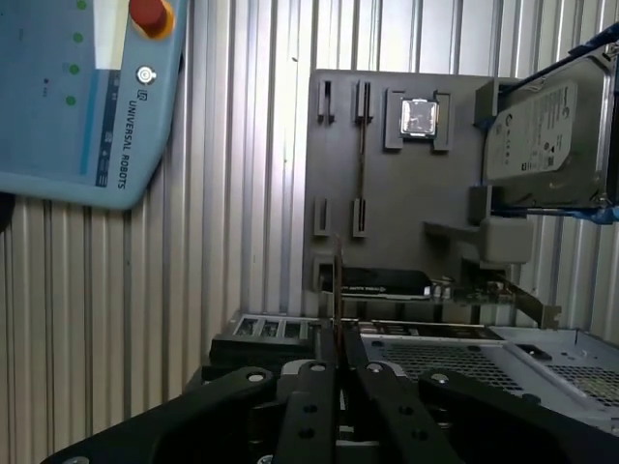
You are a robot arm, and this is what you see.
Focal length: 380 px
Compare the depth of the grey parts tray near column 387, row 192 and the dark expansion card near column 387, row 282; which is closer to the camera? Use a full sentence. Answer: For the grey parts tray near column 387, row 192 versus the dark expansion card near column 387, row 282, closer to the camera is the dark expansion card.
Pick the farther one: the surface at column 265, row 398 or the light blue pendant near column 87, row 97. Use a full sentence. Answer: Of the surface at column 265, row 398 and the light blue pendant near column 87, row 97, the one farther from the camera is the light blue pendant near column 87, row 97.
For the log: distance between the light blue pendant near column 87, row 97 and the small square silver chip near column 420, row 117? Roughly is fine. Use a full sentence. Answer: The estimated distance from the small square silver chip near column 420, row 117 to the light blue pendant near column 87, row 97 is 12 in.
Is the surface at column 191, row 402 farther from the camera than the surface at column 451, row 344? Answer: no
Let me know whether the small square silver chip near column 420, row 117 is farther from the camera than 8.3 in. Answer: yes
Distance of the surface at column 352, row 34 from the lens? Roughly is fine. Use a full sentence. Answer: The z-distance from the camera to the surface at column 352, row 34 is 15 in.
